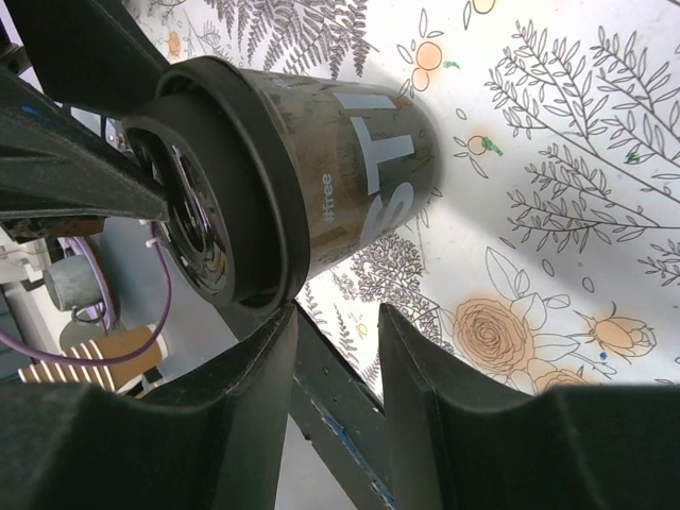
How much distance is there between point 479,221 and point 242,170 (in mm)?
111

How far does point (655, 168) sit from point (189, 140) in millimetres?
141

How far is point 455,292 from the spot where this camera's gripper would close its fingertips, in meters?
0.08

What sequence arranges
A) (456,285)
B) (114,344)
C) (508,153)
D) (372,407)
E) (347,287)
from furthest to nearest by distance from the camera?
(114,344), (372,407), (347,287), (456,285), (508,153)

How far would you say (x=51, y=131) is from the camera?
0.12m

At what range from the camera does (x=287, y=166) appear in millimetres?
116

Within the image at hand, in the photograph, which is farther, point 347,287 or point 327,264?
point 347,287

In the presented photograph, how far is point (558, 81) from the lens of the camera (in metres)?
0.14

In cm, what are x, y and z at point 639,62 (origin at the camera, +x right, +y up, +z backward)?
(9.1, 6.0, -12.5)

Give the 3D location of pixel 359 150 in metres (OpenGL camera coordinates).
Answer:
(0.007, 0.037, -0.141)

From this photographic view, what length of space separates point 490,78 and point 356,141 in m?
0.06

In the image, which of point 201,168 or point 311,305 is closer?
point 201,168

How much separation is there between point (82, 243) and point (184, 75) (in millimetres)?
742

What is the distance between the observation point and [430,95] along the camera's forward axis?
18.0cm

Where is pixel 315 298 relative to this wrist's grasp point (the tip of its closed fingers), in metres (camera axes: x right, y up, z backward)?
(-0.017, -0.008, -0.150)

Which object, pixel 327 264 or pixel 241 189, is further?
pixel 327 264

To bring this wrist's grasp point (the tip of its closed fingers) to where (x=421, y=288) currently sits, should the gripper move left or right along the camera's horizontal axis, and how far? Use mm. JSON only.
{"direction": "right", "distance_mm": 44}

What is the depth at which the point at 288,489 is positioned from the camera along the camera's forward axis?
465mm

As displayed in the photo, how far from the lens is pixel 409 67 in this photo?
18.3 centimetres

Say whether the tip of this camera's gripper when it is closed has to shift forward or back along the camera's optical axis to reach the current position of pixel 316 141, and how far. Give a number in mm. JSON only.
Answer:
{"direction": "back", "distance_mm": 23}

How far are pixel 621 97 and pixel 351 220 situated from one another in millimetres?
94

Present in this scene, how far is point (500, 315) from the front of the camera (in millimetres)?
189

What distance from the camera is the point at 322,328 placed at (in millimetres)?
305

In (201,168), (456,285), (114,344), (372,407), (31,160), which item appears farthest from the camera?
(114,344)

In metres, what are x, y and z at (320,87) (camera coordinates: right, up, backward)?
(-0.007, 0.060, -0.145)

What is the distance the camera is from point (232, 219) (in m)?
0.11

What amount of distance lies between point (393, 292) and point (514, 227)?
84 mm
